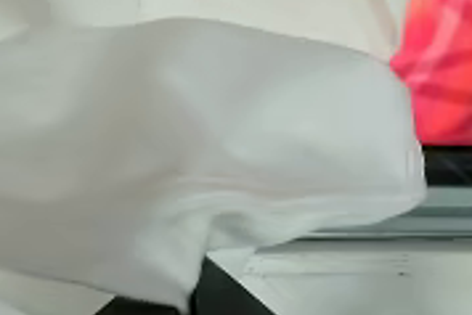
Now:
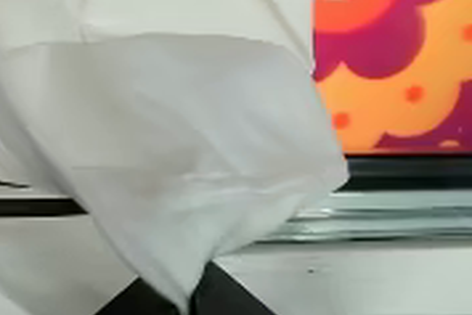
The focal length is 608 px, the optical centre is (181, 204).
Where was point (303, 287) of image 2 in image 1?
[391, 289]
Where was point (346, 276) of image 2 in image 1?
[439, 279]
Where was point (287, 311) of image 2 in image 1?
[370, 313]
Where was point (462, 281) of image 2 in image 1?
out of view
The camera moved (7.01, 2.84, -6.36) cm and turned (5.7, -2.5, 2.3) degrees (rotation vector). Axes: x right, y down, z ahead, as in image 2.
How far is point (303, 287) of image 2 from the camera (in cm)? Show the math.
In image 1: (391, 289)
Lens distortion: small
Without the rotation = (391, 289) rotated by (-5.7, 2.5, -2.3) degrees = (430, 344)
Shift in x = 430 - 303 = 127 px
Pixels from centre = 430 - 181 = 249 px
Depth = (focal length * move right - pixels from centre * move ahead) / shift = (608 * 7.01 - 249 * (-6.36)) / 127 = (4262.08 - (-1583.64)) / 127 = 5845.72 / 127 = 46.0 cm
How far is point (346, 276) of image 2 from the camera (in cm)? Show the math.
In image 1: (439, 279)
Lens distortion: small
Without the rotation = (439, 279) rotated by (-5.7, 2.5, -2.3) degrees = (480, 332)
Shift in x = 480 - 346 = 134 px
Pixels from centre = 480 - 181 = 299 px
Depth = (focal length * move right - pixels from centre * move ahead) / shift = (608 * 7.01 - 299 * (-6.36)) / 134 = (4262.08 - (-1901.64)) / 134 = 6163.72 / 134 = 46.0 cm
